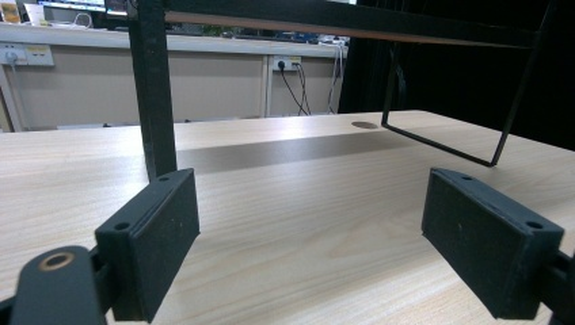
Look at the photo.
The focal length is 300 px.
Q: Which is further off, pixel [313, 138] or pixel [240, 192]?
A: Pixel [313, 138].
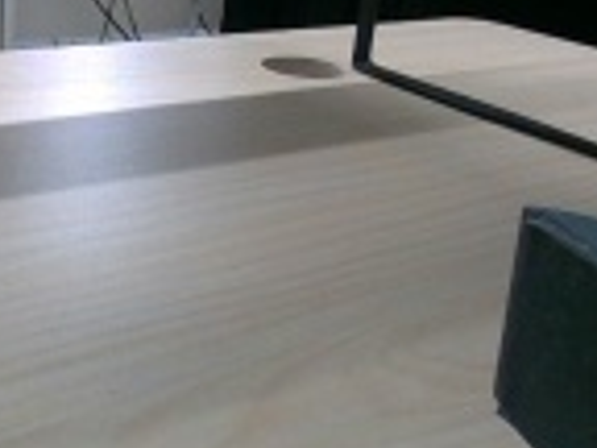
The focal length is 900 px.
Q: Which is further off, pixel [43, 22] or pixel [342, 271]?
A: Pixel [43, 22].
